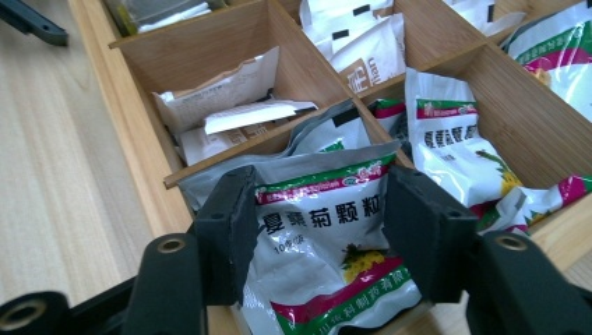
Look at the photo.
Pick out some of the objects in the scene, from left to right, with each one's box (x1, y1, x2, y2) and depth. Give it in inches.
1. wooden compartment box: [70, 0, 592, 269], 4.9 in
2. white paper packet: [154, 46, 279, 134], 6.2 in
3. white paper packet: [204, 99, 317, 135], 5.2 in
4. white paper packet: [242, 142, 420, 335], 4.1 in
5. white paper packet: [331, 14, 406, 94], 5.9 in
6. white paper packet: [405, 68, 521, 208], 4.9 in
7. white paper packet: [505, 1, 592, 121], 5.6 in

